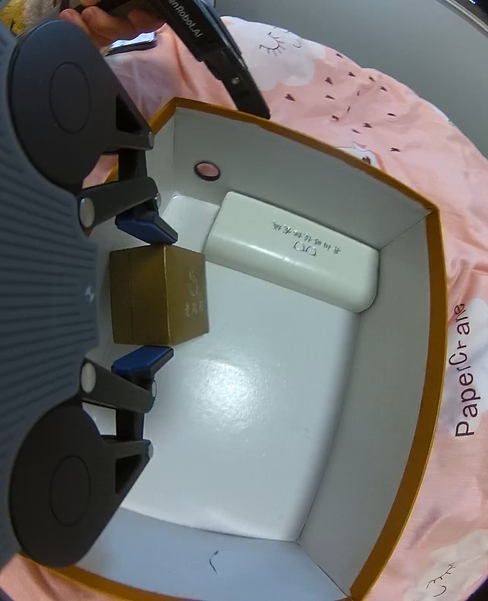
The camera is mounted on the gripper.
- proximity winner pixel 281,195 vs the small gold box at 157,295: The small gold box at 157,295
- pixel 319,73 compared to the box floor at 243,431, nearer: The box floor at 243,431
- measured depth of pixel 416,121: 35.1 centimeters
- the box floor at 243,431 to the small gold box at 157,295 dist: 14.2 centimeters
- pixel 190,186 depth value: 24.5 centimeters
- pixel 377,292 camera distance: 23.7 centimeters
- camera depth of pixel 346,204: 21.3 centimeters
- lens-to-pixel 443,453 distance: 17.6 centimeters
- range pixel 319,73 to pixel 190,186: 30.8 centimeters
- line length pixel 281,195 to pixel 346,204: 5.7 centimeters
